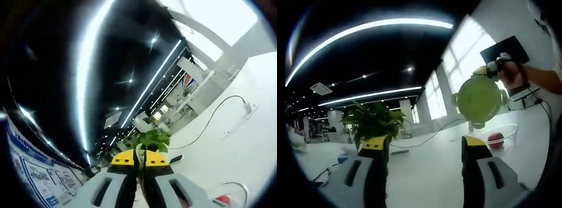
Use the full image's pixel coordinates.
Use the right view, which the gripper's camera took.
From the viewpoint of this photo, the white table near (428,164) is 0.3 metres away.
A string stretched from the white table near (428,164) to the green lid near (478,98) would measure 0.3 metres.
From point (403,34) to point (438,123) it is 3.3 metres.
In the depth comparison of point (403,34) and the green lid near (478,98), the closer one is the green lid near (478,98).
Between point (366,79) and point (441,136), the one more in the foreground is point (441,136).
